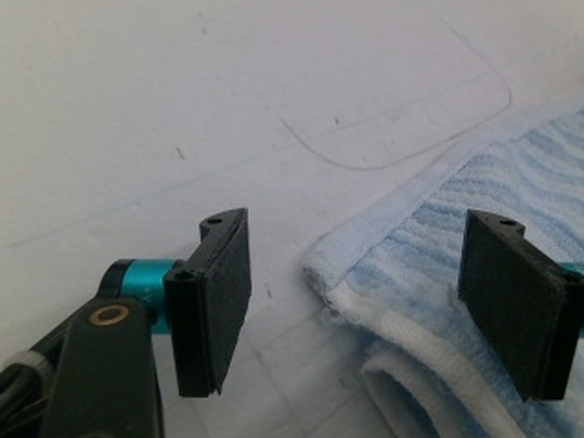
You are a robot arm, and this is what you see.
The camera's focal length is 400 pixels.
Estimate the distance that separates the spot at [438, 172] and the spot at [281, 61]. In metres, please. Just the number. 0.085
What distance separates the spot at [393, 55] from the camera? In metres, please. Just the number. 0.203
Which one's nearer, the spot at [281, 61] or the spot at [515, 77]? spot at [281, 61]
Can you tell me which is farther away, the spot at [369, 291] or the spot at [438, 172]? spot at [438, 172]
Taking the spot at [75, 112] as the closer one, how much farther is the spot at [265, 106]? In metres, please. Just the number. 0.023
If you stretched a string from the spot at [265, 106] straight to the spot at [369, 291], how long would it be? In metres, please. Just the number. 0.090
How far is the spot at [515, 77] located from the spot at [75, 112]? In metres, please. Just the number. 0.226
